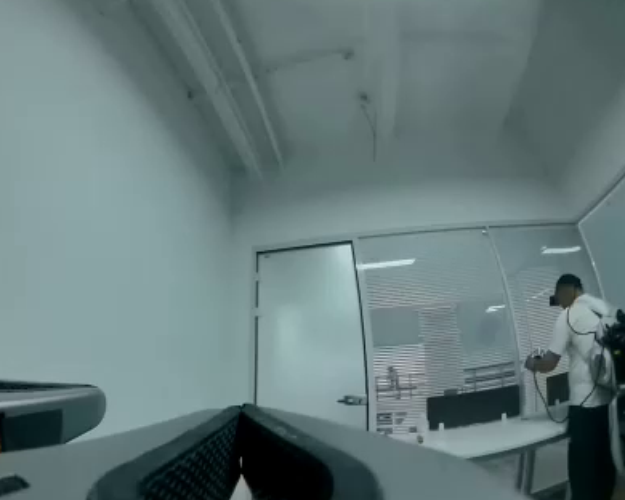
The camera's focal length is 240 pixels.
**Question:** the depth at pixel (294, 130)? Report lengths in feet.
**Answer:** About 8.3 ft

**Question:** In this image, which is closer: pixel (364, 345) or pixel (282, 242)?
**Answer:** Pixel (364, 345)

**Question:** How far is the small metal handle seen at (350, 399) from me, looking through this camera? Report lengths in feet.
**Answer:** About 5.4 ft

**Question:** Which is more close to camera, pixel (143, 313) or pixel (197, 209)?
**Answer:** Pixel (143, 313)

